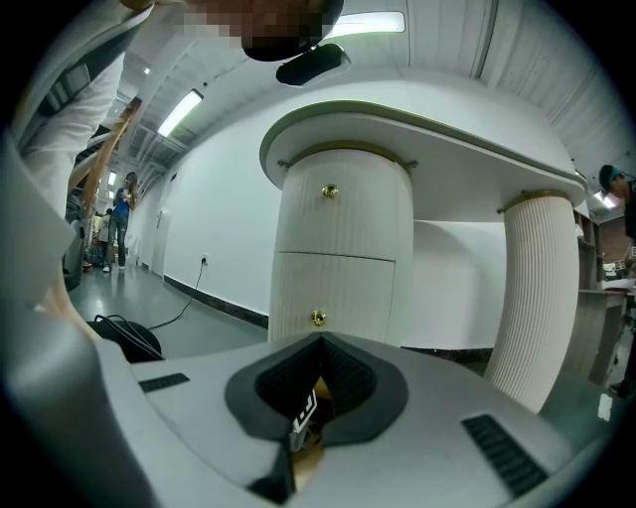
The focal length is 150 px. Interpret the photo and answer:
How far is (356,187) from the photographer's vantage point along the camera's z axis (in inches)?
10.11

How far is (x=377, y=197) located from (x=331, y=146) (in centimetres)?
15.0

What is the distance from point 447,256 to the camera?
1.960ft

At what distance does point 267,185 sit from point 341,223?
96.1cm

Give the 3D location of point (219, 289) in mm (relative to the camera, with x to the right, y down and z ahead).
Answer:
(-809, 257, 1056)

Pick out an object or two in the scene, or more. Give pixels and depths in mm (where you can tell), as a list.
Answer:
- white cabinet [342,248]: 253 mm
- ribbed white column [542,287]

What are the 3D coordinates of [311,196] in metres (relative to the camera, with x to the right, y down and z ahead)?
(-0.016, -0.116, 0.274)

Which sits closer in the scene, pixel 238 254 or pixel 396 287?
pixel 396 287

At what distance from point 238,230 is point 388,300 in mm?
1100

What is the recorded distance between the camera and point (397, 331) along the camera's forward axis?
273mm

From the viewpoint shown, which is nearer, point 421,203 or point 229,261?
point 421,203

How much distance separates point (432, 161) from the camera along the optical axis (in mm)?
267

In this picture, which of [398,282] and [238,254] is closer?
[398,282]

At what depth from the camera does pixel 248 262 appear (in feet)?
3.193

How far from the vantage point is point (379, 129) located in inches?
8.88

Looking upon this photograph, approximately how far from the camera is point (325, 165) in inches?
10.73

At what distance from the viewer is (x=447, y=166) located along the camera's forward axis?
10.41 inches

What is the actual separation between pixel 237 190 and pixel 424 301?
4.907 ft
